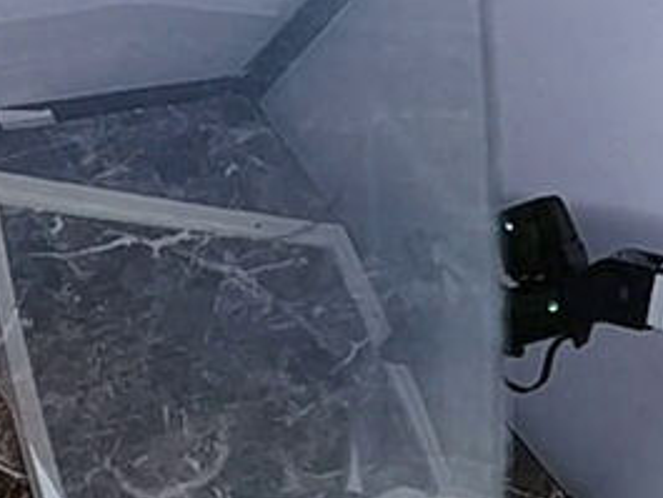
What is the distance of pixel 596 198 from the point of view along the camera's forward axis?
906mm

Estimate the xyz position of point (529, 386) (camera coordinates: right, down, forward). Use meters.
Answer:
(0.231, 0.166, 0.996)

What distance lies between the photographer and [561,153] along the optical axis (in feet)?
3.004

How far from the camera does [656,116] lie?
85.1cm

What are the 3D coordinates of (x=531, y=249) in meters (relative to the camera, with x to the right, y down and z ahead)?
(0.179, 0.001, 0.758)

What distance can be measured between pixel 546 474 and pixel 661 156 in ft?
1.243

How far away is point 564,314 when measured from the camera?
737 mm

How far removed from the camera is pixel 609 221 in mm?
904

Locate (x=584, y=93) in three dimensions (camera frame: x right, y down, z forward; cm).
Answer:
(27.2, -16.5, 88.6)

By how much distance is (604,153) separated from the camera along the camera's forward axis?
890mm

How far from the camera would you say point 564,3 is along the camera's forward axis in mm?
874

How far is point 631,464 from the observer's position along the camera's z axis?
0.954 metres

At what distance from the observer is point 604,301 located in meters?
0.709
